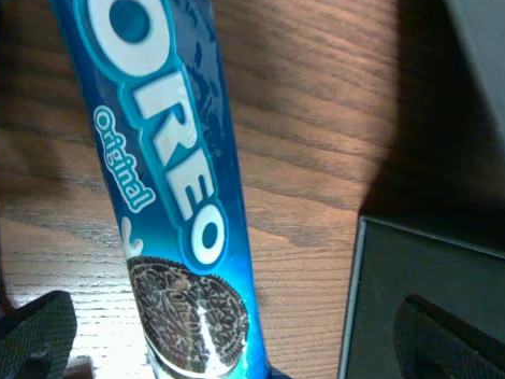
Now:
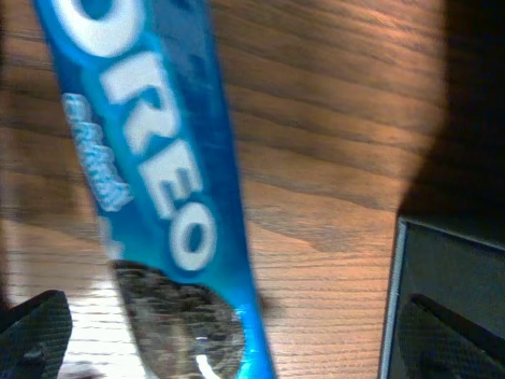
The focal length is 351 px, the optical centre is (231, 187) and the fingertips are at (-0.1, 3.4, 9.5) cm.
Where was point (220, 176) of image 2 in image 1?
[228, 181]
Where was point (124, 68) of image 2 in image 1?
[154, 87]
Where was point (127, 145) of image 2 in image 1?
[157, 155]
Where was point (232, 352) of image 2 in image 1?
[239, 333]
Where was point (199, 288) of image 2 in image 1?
[214, 279]
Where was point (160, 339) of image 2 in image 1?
[177, 325]
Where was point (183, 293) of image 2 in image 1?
[200, 283]
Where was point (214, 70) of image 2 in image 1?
[222, 88]
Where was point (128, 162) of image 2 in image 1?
[156, 169]
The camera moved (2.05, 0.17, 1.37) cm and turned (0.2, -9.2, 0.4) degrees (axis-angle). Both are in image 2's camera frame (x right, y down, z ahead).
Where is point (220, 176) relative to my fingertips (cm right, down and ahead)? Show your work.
Same point in image 1: (228, 181)
Lens distortion: small
With the camera's turn undone = (228, 181) rotated by (-0.2, 9.2, -0.4) degrees = (285, 182)
Shift in x = 285 - 220 = 65 px
Pixels from centre = 285 - 231 = 54 px
Depth = (focal length · move right - pixels from centre · move ahead) / shift = (351 · 2.05 - 54 · 1.37) / 65 = (719.55 - 73.98) / 65 = 645.57 / 65 = 9.9 cm
Right of the camera = (x - centre x) · depth / focal length = (220 - 231) · 9.9 / 351 = -0.3 cm
Down from the camera = (y - centre y) · depth / focal length = (176 - 187) · 9.9 / 351 = -0.3 cm
From the fingertips = (right, down, depth) - fingertips = (-0.3, -0.3, 9.9) - (-0.1, 3.4, 9.5) = (-0.2, -3.7, 0.4) cm
Is that point where the fingertips would close? no
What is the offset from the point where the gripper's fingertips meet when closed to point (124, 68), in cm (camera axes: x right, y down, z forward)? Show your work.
Same point in image 1: (154, 87)
Lens distortion: small
With the camera's turn undone = (154, 87) rotated by (-0.2, 9.2, -0.4) degrees = (211, 91)
Shift in x = 211 - 124 = 87 px
Pixels from centre = 211 - 231 = -20 px
Depth = (focal length · move right - pixels from centre · move ahead) / shift = (351 · 2.05 - (-20) · 1.37) / 87 = (719.55 - (-27.4)) / 87 = 746.95 / 87 = 8.6 cm
Right of the camera = (x - centre x) · depth / focal length = (124 - 231) · 8.6 / 351 = -2.6 cm
Down from the camera = (y - centre y) · depth / focal length = (68 - 187) · 8.6 / 351 = -2.9 cm
From the fingertips = (right, down, depth) - fingertips = (-2.6, -2.9, 8.6) - (-0.1, 3.4, 9.5) = (-2.5, -6.3, -0.9) cm
Is that point where the fingertips would close? no
